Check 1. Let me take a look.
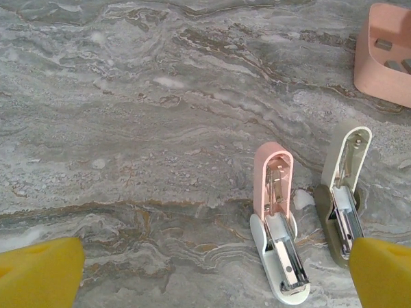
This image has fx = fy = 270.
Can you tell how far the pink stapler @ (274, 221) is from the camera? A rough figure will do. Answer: about 197 mm
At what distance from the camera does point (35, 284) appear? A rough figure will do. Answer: about 72 mm
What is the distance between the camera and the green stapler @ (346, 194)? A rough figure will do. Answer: about 212 mm
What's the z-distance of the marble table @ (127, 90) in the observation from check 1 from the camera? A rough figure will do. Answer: about 279 mm
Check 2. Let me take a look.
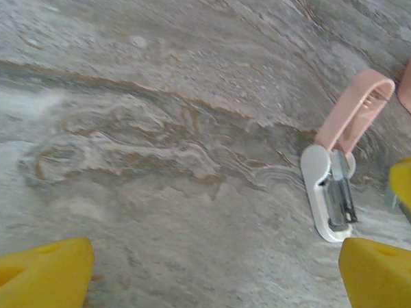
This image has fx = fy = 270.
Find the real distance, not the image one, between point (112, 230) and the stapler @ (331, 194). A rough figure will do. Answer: about 139 mm
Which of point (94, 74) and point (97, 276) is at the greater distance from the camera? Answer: point (94, 74)
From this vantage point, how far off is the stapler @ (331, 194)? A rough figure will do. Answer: about 179 mm
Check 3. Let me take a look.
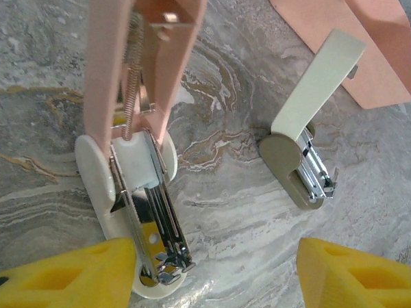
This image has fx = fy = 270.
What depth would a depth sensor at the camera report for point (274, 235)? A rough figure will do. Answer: about 156 mm
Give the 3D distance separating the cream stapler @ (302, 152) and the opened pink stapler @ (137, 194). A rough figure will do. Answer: about 94 mm
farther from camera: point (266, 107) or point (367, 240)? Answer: point (367, 240)
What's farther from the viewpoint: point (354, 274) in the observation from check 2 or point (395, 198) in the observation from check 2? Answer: point (395, 198) in the observation from check 2
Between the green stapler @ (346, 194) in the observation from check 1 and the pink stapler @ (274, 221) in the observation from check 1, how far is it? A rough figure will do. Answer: about 66 mm
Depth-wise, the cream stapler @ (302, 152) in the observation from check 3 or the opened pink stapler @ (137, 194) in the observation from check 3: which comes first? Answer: the opened pink stapler
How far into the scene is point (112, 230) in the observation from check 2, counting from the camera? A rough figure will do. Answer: about 132 mm
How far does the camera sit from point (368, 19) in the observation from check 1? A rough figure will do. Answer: about 307 mm
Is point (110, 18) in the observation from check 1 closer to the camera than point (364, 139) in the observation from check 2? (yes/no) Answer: no
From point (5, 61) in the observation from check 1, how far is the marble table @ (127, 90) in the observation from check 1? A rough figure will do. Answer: about 135 mm
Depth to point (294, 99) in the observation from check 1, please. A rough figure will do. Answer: about 292 mm
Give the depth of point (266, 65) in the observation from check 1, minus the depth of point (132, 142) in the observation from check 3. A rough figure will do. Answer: 223 mm
